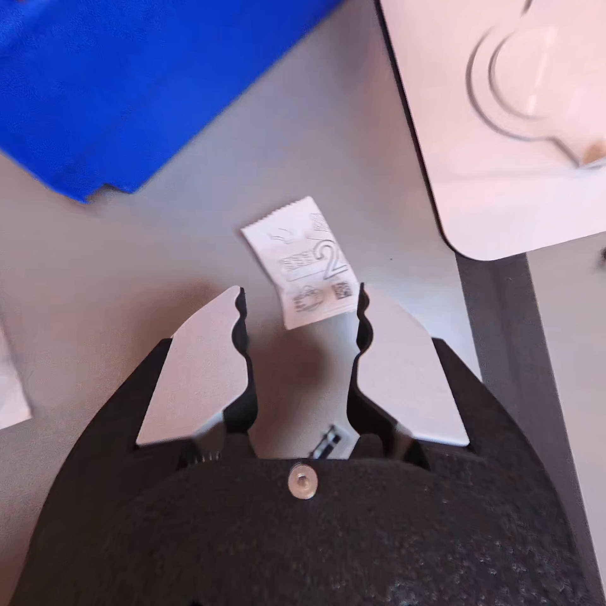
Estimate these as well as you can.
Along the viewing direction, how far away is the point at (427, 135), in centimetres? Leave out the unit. 17.7
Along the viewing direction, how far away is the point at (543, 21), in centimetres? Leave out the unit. 17.1
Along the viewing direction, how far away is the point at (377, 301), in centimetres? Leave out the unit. 11.1
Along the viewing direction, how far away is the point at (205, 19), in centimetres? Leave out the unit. 12.6
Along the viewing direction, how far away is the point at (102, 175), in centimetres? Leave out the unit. 15.3
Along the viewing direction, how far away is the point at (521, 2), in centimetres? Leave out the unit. 17.7
